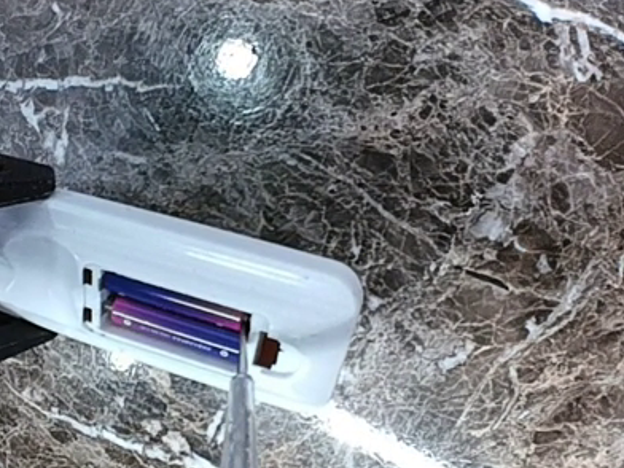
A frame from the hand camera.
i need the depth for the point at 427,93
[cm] 19.6 cm
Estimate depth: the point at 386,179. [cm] 20.2 cm
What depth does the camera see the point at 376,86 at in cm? 20.1 cm
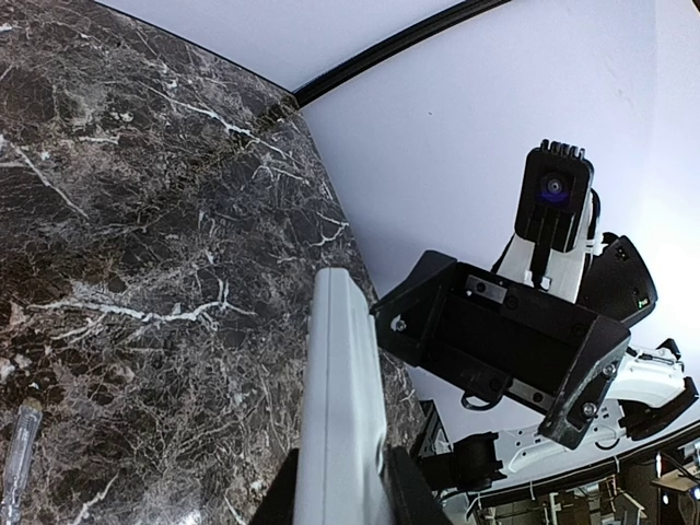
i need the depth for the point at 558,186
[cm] 16.2 cm
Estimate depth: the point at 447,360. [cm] 20.5 cm
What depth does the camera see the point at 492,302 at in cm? 20.3 cm
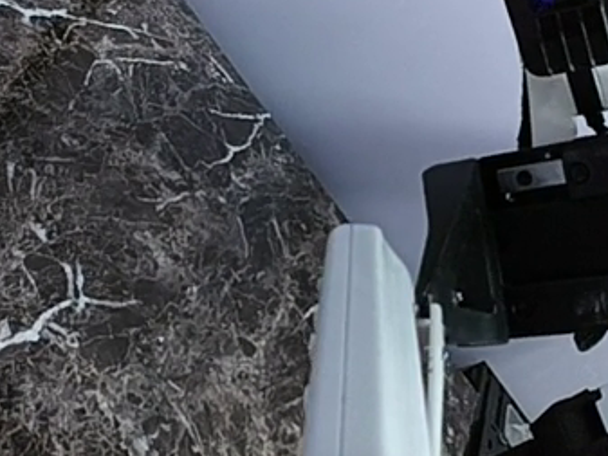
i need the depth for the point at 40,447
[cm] 27.2 cm
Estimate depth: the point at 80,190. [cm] 39.4 cm
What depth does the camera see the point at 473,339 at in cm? 18.1 cm
